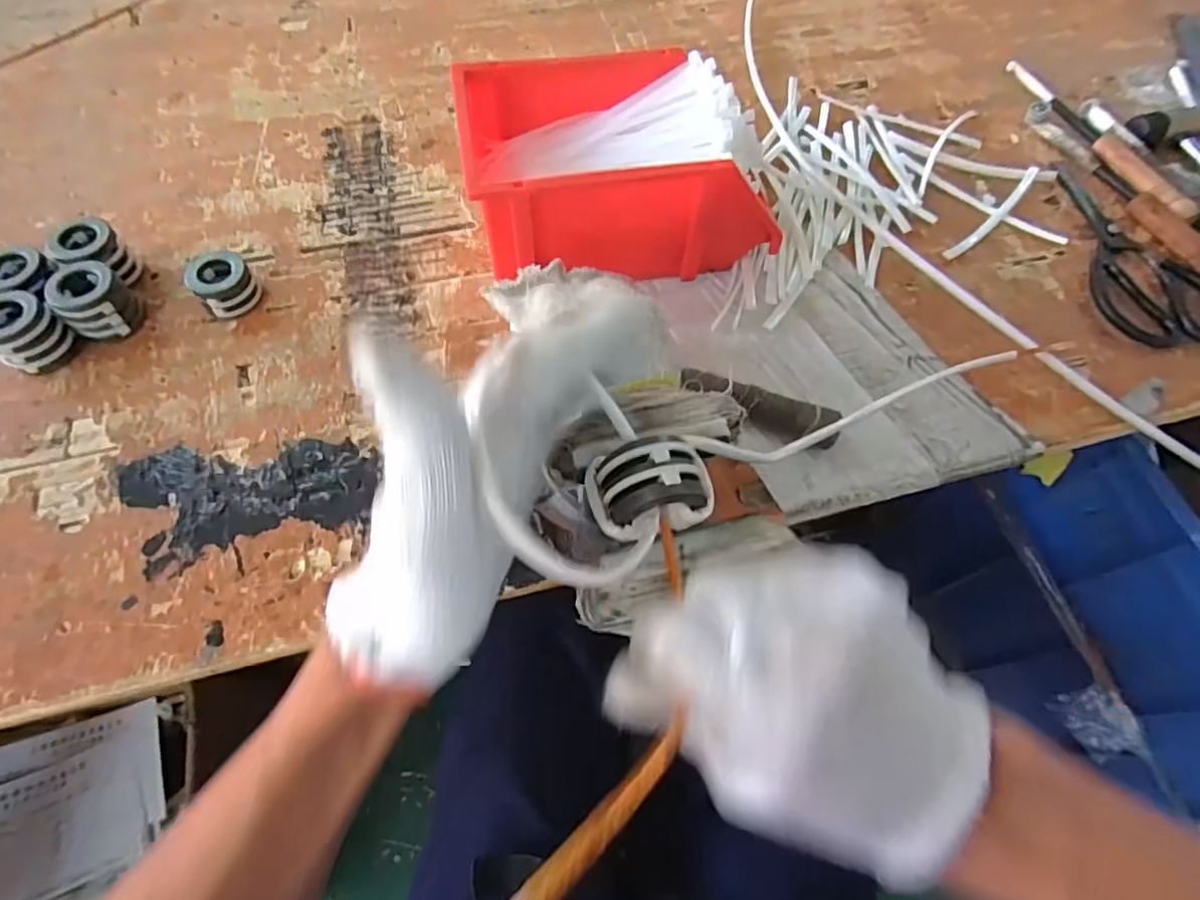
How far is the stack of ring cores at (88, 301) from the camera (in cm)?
46.4
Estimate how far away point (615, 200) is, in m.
0.447
